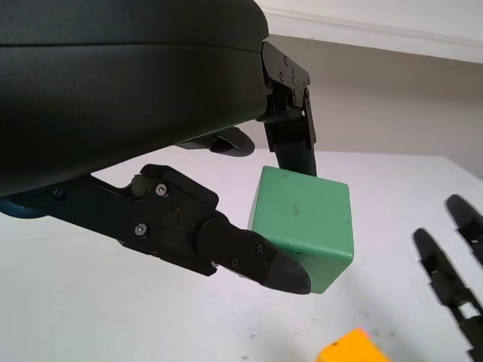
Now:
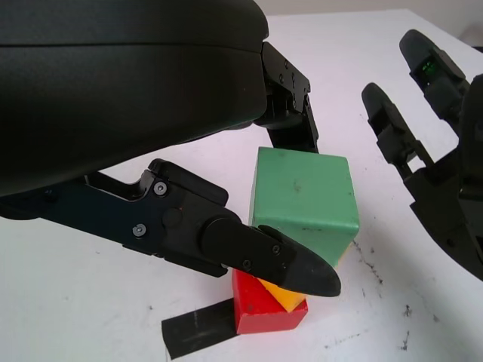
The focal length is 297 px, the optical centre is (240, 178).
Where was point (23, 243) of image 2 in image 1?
[107, 322]
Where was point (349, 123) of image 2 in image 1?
[385, 249]
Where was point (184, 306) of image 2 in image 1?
out of view
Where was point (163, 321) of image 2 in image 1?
out of view
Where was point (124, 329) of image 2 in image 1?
out of view
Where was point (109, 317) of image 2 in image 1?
out of view
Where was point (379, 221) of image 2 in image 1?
[419, 351]
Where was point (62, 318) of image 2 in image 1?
out of view
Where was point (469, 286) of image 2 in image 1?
out of view
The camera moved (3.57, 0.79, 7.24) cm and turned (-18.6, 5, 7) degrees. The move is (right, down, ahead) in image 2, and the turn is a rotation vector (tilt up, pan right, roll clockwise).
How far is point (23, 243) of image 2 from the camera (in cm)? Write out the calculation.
Match in image 1: (107, 322)
Lens distortion: small
Without the rotation = (107, 322) rotated by (18.6, -5, -7) degrees = (102, 234)
Disparity in x = 102 − 23 = 79 px
Pixels from centre = 102 − 240 = -138 px
Depth = (focal length × move right − pixels from centre × move ahead) / disparity = (297 × 3.57 − (-138) × 7.24) / 79 = (1060.29 − (-999.12)) / 79 = 2059.41 / 79 = 26.1 cm
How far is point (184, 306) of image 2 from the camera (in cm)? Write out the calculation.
Match in image 1: out of view, so can't triangulate
Estimated depth ≈ 24.1 cm
